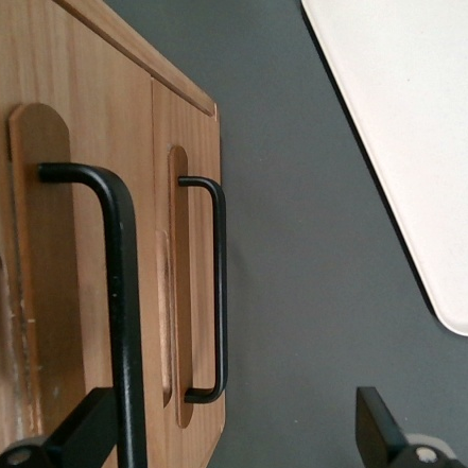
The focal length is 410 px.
In image space from the wrist cam, does the gripper go up or down toward the matching thin handle at (x=218, y=287)?

up

Give me the in-plane correction for aiming the gripper at the bottom drawer at (x=191, y=287). Round it.

0.04 m to the left; 0.01 m up

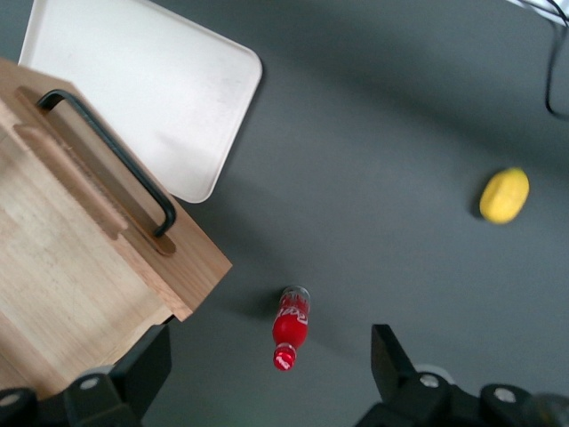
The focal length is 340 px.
In image space from the wrist cam, does the gripper go up or down toward the handle?

up

